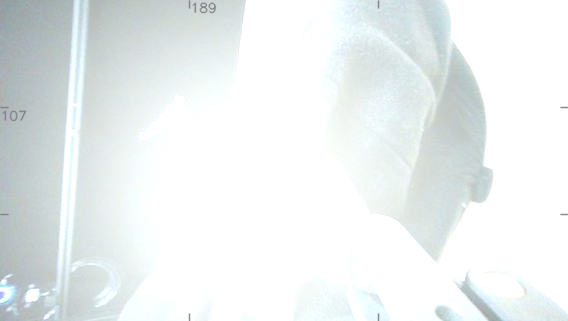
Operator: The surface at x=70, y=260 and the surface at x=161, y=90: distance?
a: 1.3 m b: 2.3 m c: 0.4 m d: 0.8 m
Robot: d
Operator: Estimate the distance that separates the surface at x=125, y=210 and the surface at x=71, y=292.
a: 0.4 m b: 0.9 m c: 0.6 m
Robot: a
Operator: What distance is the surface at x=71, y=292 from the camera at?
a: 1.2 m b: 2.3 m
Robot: a
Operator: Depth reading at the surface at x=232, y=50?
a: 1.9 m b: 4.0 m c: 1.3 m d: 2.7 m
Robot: c
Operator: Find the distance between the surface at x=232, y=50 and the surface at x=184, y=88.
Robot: 0.3 m.
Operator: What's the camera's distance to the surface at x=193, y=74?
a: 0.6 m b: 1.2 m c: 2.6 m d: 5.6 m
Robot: b
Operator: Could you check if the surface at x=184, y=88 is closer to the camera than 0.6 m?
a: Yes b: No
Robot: b
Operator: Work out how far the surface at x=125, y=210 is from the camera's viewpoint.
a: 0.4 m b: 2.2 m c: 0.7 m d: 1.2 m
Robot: d
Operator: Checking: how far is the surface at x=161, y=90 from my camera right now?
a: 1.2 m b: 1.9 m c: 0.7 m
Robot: a
